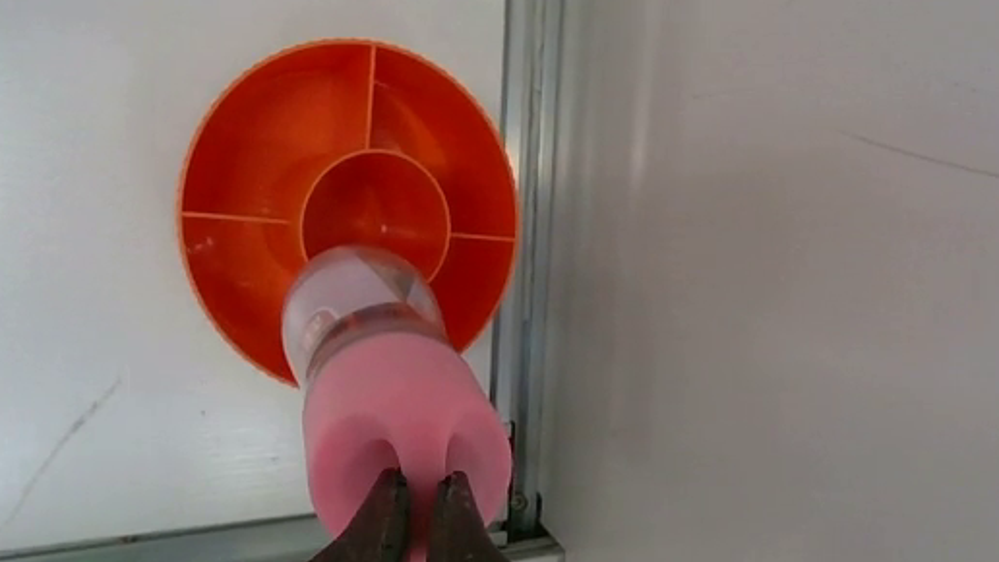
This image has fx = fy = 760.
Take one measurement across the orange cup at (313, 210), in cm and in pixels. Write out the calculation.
Physical span: about 14.6 cm
Edges: (180, 236), (510, 172)
Span in the image = sqrt((510 - 180)^2 + (236 - 172)^2) = 336 px
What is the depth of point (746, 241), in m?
0.338
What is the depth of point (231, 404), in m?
0.415
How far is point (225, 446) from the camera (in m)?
0.420
